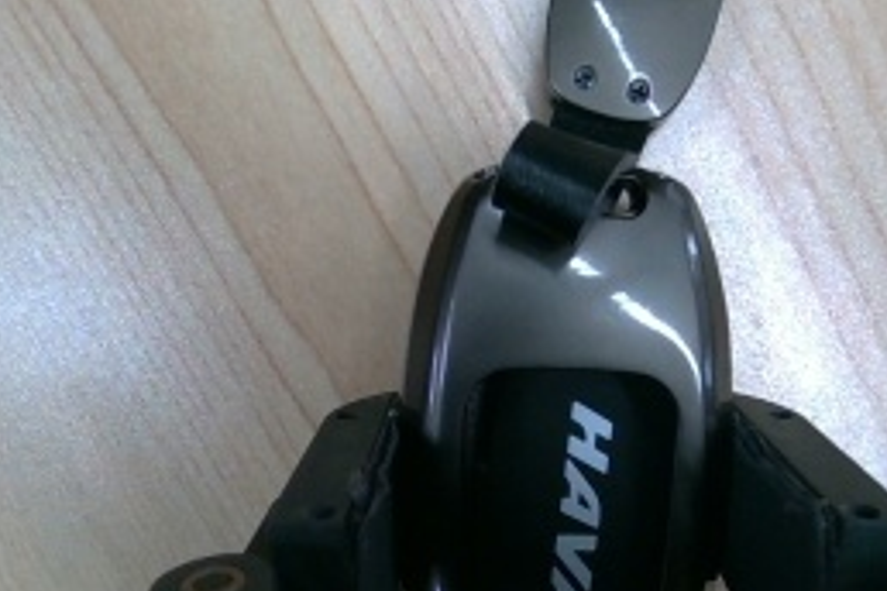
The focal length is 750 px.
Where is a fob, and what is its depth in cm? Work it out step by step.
Position in the image: (568, 338)
Opposite edges: (411, 488), (707, 497)
Size in pixels = sqrt((707 - 411)^2 + (497 - 488)^2) = 296 px
Actual size ≈ 3.2 cm
Depth = focal length * actual size / size in pixels = 750 * 3.2 / 296 = 8.1 cm
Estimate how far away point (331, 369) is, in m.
0.11
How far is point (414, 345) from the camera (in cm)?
8.0
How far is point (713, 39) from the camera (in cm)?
10.0
